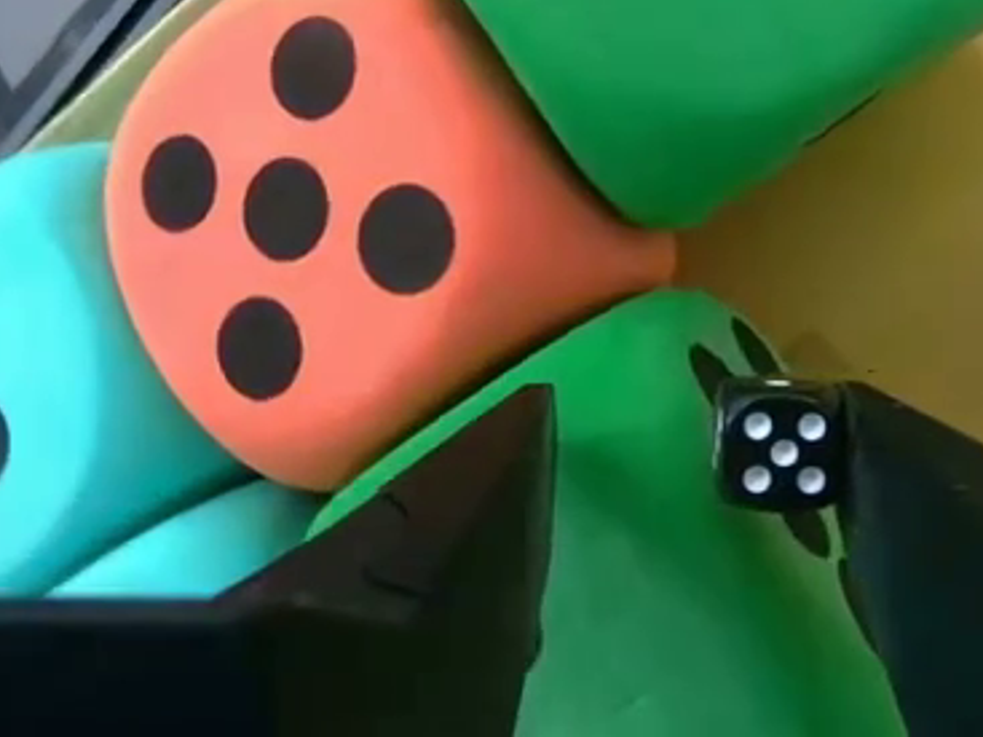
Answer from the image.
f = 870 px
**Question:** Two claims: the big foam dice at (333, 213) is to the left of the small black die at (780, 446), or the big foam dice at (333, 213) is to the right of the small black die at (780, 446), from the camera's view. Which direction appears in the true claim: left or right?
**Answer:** left

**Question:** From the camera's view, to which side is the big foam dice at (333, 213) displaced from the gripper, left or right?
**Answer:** left

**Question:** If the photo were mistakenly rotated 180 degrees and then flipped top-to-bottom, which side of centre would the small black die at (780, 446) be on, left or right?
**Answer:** left

